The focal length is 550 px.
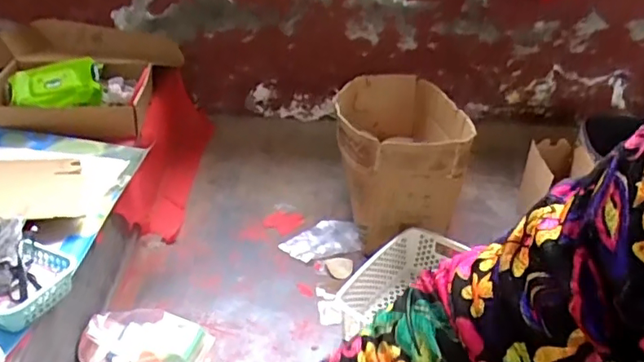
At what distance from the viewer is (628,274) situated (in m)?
0.20

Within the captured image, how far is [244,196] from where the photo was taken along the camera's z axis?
1.49 m

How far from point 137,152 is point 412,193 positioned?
611 mm

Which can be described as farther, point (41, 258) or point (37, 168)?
point (37, 168)

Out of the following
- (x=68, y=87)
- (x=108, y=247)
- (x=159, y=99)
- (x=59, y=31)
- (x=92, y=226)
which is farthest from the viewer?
(x=59, y=31)

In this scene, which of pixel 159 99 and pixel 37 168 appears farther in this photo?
pixel 159 99

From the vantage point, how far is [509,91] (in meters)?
1.80

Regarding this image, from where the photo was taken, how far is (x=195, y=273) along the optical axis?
1.15 metres

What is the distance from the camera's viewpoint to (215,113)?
1.86 meters

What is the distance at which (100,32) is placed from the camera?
5.631 feet

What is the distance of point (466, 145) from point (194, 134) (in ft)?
2.90

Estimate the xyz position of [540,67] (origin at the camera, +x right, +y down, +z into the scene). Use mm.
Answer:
(715, -371, 1780)

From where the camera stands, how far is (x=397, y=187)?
3.920 ft

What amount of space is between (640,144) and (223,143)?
161.4cm

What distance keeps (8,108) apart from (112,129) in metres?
0.23

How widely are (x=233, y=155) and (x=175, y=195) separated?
297mm

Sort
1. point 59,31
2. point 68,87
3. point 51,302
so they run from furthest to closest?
point 59,31
point 68,87
point 51,302

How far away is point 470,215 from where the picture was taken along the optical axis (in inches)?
55.60

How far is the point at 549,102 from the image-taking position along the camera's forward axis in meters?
1.84

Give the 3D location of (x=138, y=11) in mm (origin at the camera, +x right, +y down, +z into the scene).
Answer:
(-564, -524, 1680)

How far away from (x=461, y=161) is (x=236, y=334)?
0.57m

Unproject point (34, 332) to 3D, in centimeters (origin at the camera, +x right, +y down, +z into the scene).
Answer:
(-39.9, 21.0, 75.7)

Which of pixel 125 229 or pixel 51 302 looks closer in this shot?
pixel 51 302
